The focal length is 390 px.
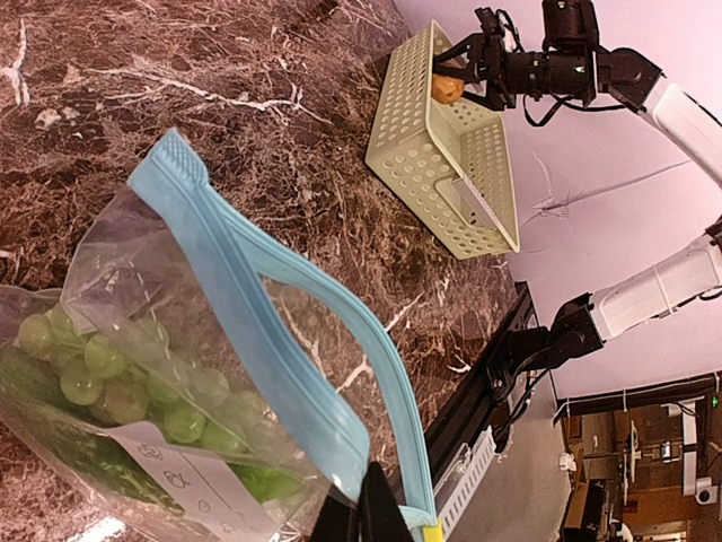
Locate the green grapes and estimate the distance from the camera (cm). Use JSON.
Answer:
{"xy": [108, 378], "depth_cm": 12.9}

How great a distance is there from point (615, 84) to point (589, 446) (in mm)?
3990

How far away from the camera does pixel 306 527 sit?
0.683 feet

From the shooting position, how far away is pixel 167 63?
0.752 ft

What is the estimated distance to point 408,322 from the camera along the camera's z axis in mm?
371

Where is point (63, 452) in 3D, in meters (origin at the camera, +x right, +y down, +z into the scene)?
(-0.120, 0.075, 0.118)

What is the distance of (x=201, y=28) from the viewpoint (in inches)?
10.17

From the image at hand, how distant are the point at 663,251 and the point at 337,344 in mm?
638

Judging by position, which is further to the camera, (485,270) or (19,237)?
(485,270)

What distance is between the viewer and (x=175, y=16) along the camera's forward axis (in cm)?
24.0

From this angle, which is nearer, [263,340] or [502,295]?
[263,340]

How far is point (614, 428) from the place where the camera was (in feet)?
10.562

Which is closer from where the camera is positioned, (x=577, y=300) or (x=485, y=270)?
(x=577, y=300)

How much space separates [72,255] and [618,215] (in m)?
0.751

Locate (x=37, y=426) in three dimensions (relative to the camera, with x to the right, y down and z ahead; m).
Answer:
(-0.130, 0.064, 0.115)

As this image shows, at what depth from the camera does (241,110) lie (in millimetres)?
275

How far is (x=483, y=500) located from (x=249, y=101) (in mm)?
503

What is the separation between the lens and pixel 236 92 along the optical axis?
0.274 m
